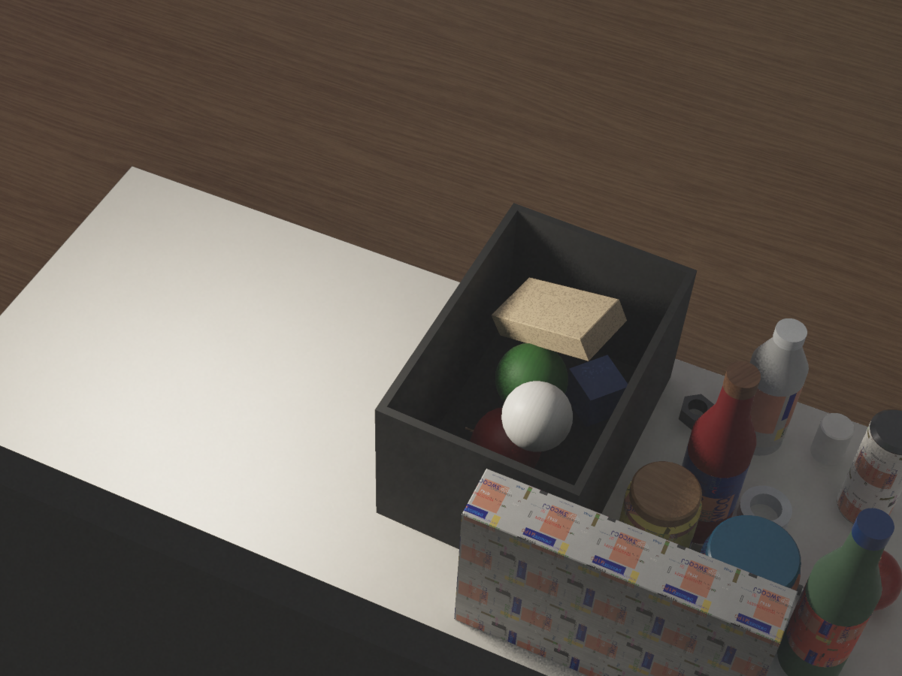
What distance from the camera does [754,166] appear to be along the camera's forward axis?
3126 millimetres

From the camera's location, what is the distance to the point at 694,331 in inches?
110.52

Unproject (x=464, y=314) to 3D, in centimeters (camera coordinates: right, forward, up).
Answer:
(1.3, 138.7, 2.3)

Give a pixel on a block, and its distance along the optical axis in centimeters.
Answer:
(594, 390), 143.5 centimeters

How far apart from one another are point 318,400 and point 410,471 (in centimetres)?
20.7

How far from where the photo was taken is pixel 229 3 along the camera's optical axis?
344.1cm

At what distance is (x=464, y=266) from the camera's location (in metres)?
2.90

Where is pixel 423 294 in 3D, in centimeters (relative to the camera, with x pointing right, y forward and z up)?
(-3.1, 157.7, 4.9)

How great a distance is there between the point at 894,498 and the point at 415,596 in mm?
473

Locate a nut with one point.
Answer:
(694,404)

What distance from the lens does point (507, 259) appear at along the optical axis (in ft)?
4.81

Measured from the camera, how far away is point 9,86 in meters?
3.21

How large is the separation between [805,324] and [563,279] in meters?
1.49

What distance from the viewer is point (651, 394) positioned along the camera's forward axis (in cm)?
141.2

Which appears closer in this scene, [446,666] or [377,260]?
[446,666]

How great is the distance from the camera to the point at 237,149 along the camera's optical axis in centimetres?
310.4

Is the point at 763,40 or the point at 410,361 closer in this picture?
the point at 410,361

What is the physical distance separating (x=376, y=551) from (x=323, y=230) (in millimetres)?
1663

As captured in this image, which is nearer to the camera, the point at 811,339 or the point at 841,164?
the point at 811,339
